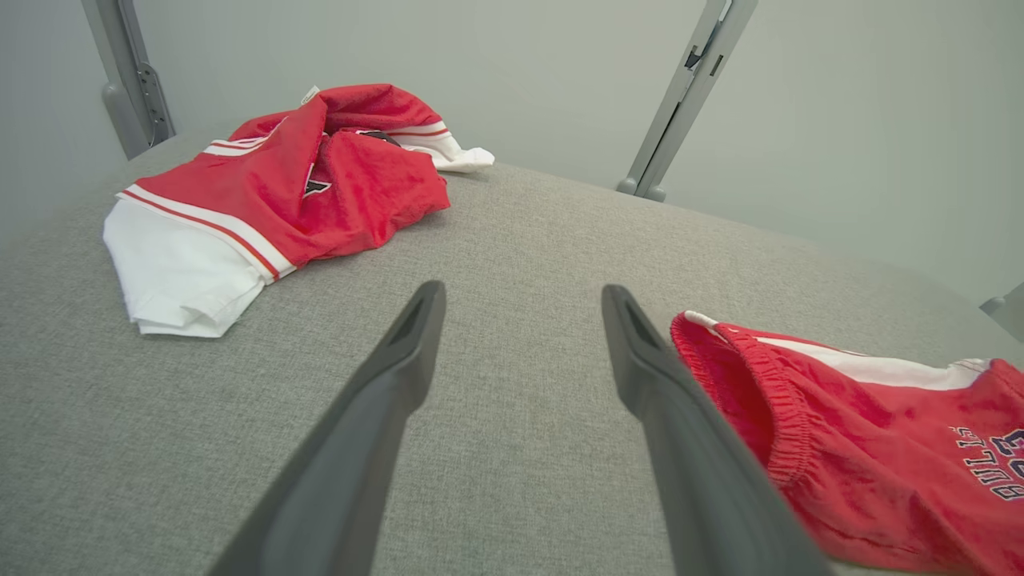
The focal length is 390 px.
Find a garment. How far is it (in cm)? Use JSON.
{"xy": [297, 193], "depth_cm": 27.2}
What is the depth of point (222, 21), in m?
0.663
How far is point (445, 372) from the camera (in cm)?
23.0
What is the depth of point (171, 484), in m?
0.165
